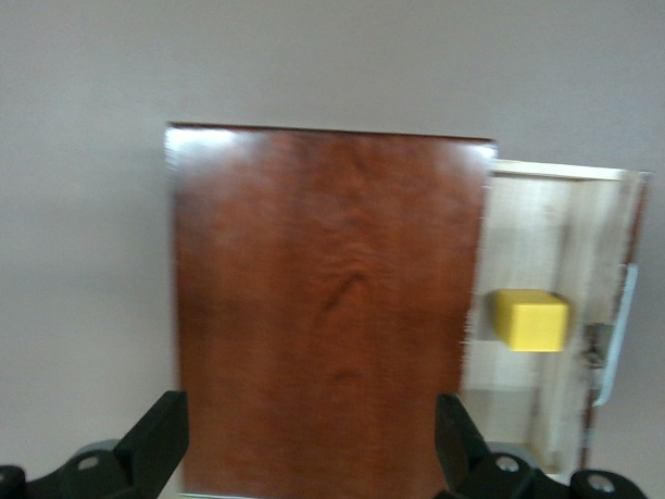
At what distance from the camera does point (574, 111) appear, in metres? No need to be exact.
about 0.52 metres
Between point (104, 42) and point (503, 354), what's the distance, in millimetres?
about 606 millimetres
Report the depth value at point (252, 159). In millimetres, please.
about 337 millimetres
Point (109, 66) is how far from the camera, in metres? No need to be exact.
about 0.53 metres
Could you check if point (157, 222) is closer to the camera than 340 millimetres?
no
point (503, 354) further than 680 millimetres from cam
no
